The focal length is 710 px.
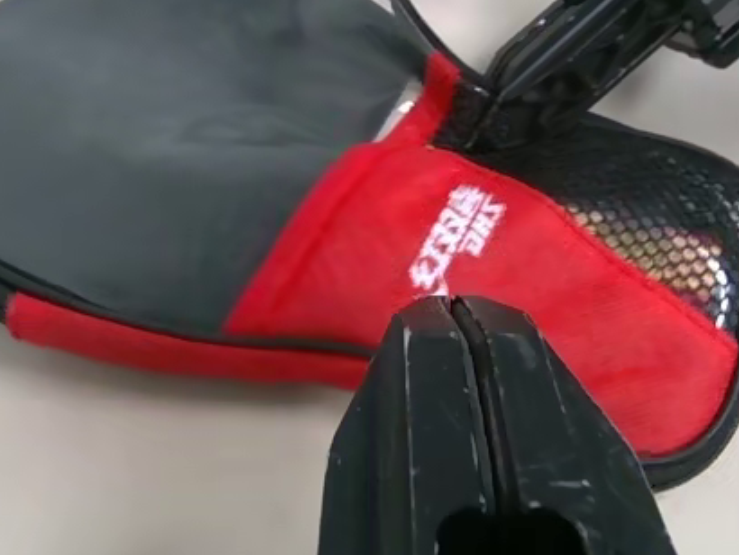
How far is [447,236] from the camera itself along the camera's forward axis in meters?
0.193

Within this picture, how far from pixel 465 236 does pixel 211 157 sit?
0.274ft

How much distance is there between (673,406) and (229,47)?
6.90 inches

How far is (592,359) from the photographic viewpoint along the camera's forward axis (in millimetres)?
187

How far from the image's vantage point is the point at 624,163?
0.221m

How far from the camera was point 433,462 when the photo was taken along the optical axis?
63 mm

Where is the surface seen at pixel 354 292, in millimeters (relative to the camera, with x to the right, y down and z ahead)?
(-4, 4, 187)

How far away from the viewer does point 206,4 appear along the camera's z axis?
0.240 m

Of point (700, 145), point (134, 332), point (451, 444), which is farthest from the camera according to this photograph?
point (700, 145)

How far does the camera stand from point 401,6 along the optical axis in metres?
0.251

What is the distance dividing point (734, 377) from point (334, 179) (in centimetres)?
12.3

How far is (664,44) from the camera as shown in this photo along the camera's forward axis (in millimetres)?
217

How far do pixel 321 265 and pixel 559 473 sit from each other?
132 mm

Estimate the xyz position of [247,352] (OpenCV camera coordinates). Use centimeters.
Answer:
(-3.1, 1.9, 18.6)

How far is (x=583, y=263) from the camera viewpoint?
0.194 m

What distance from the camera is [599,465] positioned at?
0.209ft

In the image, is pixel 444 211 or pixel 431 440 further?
pixel 444 211

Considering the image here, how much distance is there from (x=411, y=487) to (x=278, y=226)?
15.4 centimetres

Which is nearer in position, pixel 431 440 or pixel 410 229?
pixel 431 440

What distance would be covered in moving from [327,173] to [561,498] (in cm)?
15.4

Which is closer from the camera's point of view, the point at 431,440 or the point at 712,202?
the point at 431,440

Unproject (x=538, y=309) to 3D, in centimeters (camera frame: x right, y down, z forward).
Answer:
(4.5, 0.8, 19.1)

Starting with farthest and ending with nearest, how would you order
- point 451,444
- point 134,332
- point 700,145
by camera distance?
point 700,145
point 134,332
point 451,444
